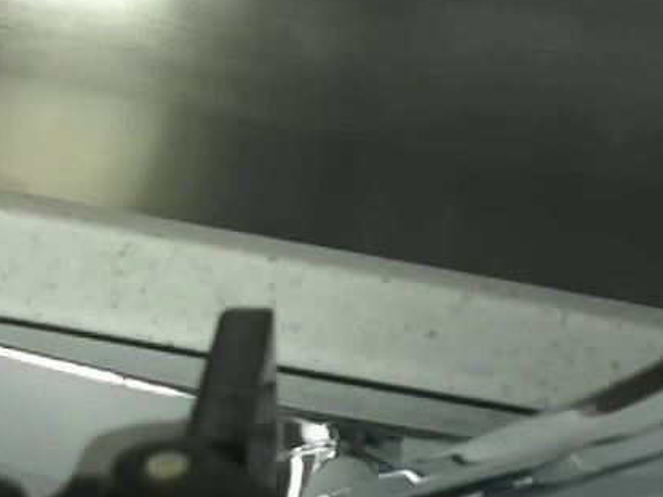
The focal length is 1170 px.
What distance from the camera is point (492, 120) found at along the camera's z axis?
0.45 metres

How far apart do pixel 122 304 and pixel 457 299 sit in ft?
0.30

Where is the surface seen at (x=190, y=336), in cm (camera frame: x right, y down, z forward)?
(-3.8, 2.4, 32.4)

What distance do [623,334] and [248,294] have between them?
102mm

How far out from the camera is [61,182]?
0.38 m

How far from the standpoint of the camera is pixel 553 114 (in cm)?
44.5

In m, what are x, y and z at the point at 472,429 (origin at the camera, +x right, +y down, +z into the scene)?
(0.039, 0.050, 0.328)

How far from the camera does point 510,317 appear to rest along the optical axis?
0.32 meters

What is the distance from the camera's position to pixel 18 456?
33.9cm

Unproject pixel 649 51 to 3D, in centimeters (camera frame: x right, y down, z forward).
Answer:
(12.0, -7.4, 43.7)

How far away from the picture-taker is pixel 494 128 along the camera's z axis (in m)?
0.45

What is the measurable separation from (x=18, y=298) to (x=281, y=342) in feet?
0.24

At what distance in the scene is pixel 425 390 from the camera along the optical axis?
0.33 m

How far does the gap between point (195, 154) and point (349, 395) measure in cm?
12.0

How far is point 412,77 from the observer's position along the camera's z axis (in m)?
0.44

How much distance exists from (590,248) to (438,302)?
0.368ft

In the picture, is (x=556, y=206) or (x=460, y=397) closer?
(x=460, y=397)

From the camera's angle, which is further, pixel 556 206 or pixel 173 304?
pixel 556 206

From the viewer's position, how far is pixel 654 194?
0.44 metres

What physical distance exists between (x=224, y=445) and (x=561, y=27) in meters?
0.34
